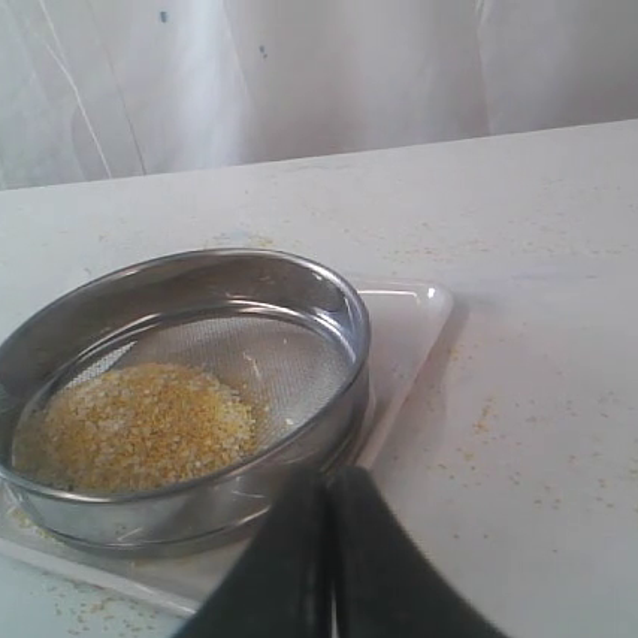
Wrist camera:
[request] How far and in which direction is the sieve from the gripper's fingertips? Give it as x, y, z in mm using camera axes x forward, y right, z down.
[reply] [349, -29, -37]
